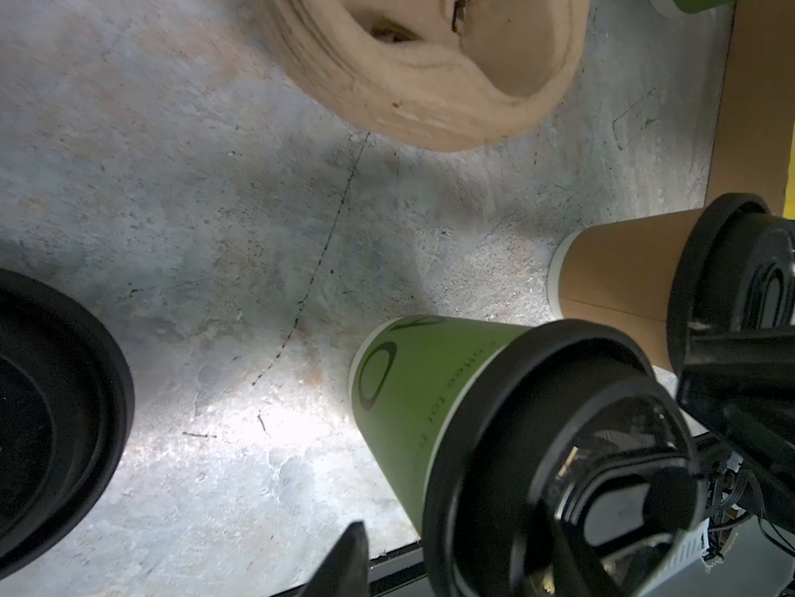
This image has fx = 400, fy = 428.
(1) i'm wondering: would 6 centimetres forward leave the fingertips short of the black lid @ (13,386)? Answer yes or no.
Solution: no
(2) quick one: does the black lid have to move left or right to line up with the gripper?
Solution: right
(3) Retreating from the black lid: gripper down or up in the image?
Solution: down
